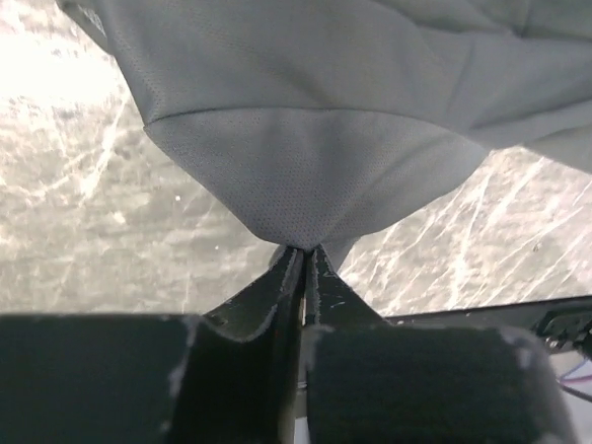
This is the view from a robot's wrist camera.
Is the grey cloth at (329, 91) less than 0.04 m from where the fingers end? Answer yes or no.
no
